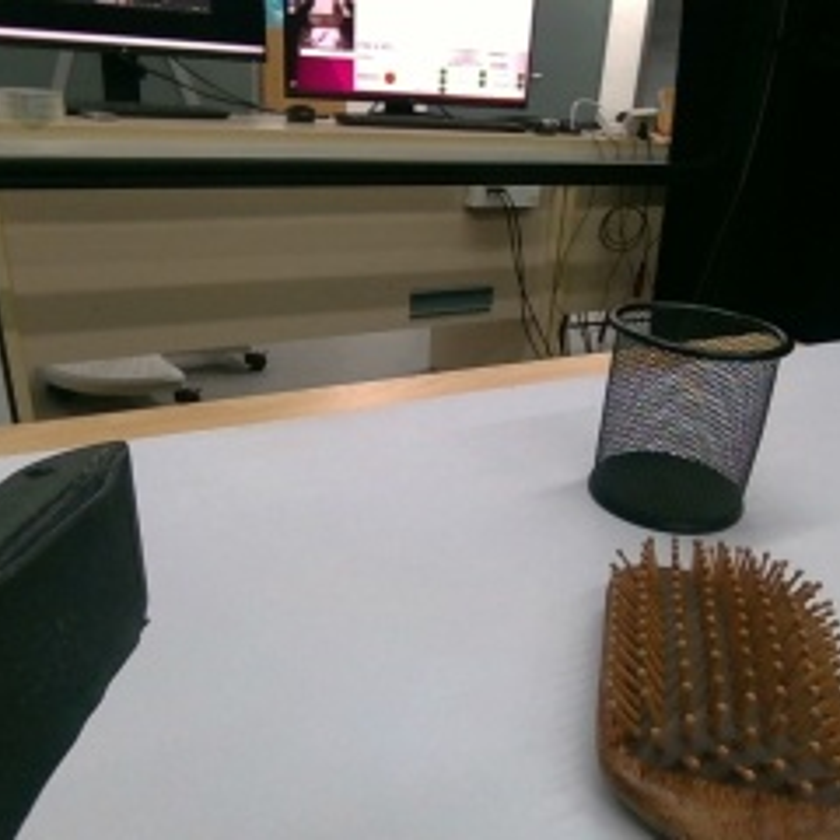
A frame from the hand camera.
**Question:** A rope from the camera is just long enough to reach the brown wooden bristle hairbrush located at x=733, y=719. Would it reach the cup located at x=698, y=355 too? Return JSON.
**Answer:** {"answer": "no"}

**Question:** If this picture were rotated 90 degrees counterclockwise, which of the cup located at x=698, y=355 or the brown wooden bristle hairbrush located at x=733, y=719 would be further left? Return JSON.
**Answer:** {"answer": "the cup"}

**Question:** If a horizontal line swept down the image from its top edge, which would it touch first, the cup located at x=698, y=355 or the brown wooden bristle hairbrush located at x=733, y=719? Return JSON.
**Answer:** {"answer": "the cup"}

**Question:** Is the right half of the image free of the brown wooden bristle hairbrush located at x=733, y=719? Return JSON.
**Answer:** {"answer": "no"}

